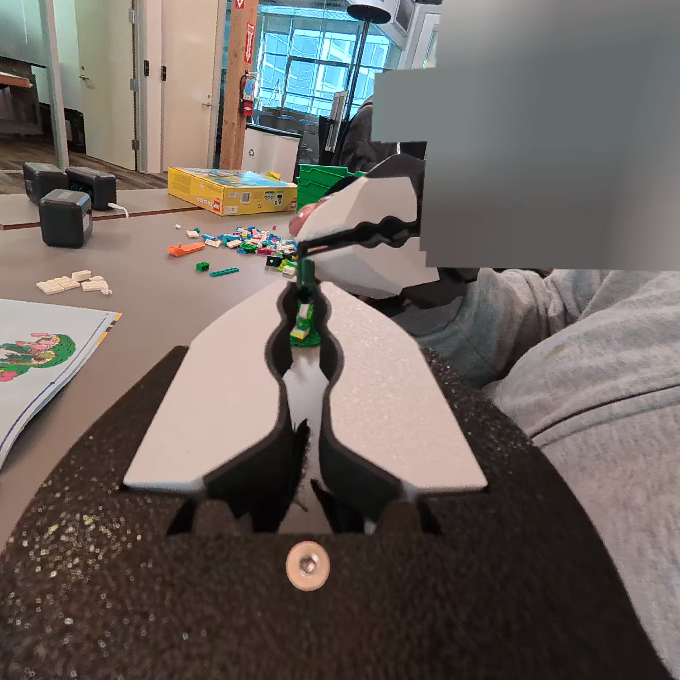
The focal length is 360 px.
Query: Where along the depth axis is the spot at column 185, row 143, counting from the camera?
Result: 179.1 inches or so.
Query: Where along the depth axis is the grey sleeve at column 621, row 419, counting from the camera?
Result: 6.8 inches or so.
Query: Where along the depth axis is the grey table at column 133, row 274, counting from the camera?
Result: 16.8 inches or so.
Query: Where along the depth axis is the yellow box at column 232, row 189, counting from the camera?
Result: 28.4 inches or so.
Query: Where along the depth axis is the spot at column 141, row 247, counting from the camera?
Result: 19.7 inches or so.
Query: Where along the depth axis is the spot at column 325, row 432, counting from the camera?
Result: 2.9 inches or so.
